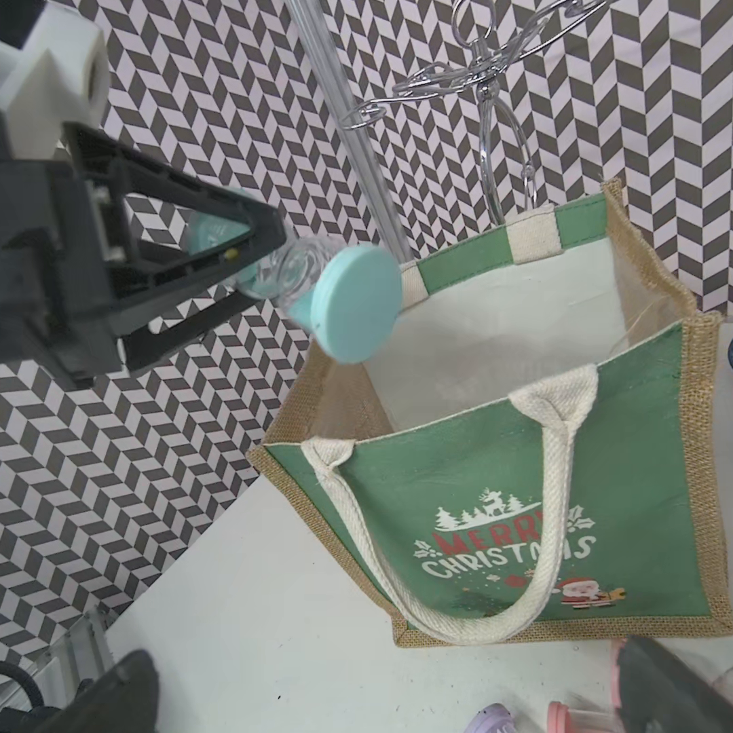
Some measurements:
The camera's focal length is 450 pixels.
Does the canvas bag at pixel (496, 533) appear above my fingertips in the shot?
Yes.
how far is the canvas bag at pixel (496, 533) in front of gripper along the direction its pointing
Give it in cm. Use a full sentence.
The approach depth from the fingertips to the canvas bag at pixel (496, 533) is about 14.8 centimeters.
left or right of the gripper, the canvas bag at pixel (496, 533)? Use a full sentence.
With the gripper as reference, the canvas bag at pixel (496, 533) sits to the right.
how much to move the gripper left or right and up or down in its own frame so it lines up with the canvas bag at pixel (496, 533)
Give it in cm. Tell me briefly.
Shift 7.9 centimeters right and 9.1 centimeters down.
